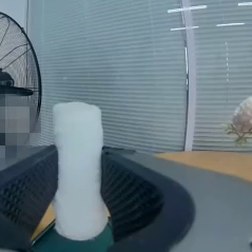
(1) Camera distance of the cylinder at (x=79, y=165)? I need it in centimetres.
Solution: It's roughly 11.5 centimetres from the lens.
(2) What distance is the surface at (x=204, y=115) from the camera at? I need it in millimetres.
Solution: The camera is 733 millimetres from the surface at (x=204, y=115).
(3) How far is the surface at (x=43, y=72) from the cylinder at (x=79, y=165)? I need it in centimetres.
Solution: I'd say 104.2 centimetres.
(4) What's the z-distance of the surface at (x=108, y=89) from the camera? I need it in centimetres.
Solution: 83.1 centimetres from the camera.
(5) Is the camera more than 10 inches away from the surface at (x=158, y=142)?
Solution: Yep
